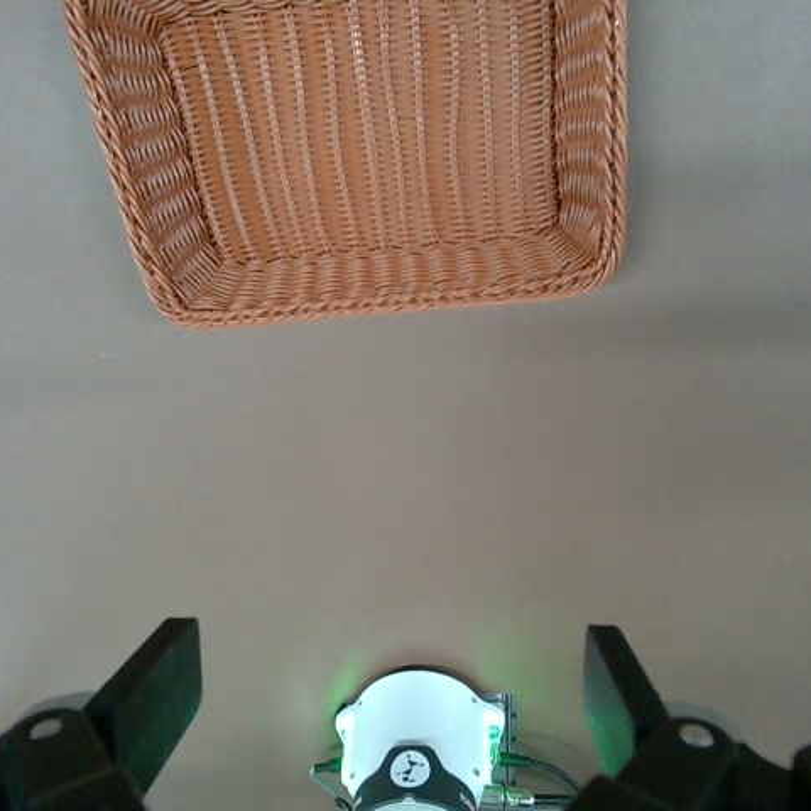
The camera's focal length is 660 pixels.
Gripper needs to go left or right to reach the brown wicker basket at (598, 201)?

right

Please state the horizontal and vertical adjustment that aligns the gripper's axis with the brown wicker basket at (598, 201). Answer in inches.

right: 4.9; up: 7.2

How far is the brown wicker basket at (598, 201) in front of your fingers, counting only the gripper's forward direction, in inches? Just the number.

12.3

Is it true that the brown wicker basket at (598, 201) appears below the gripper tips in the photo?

no

